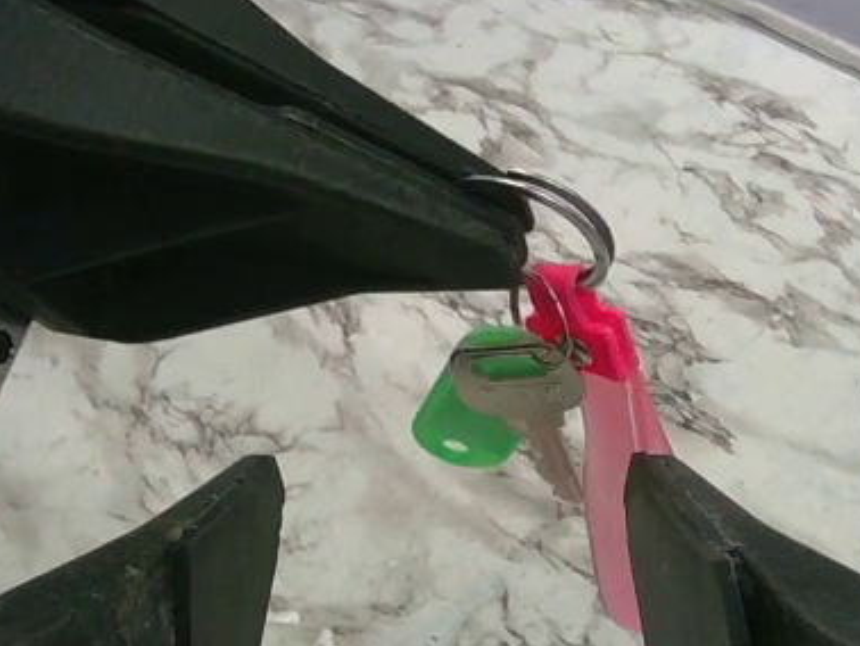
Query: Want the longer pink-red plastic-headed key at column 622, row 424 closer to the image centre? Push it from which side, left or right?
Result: Right.
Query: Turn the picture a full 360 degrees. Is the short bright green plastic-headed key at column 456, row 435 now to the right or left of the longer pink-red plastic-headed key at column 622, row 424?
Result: Left.
